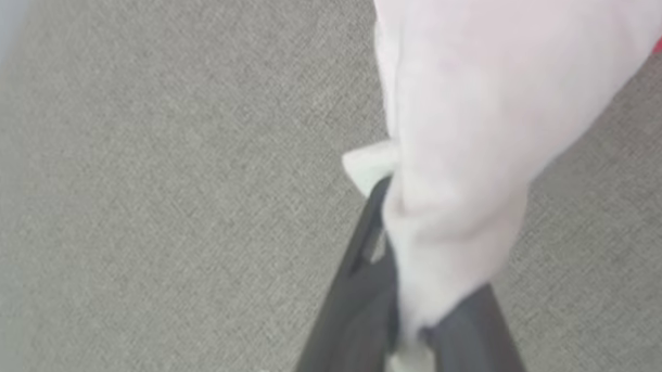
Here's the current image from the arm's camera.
For the surface at (x=303, y=119) versus the surface at (x=143, y=210), closer to the camera is the surface at (x=303, y=119).
The camera sees the surface at (x=111, y=146) at a depth of 310 mm.
distance from the surface at (x=143, y=210) to the surface at (x=303, y=119) is roughly 108 mm
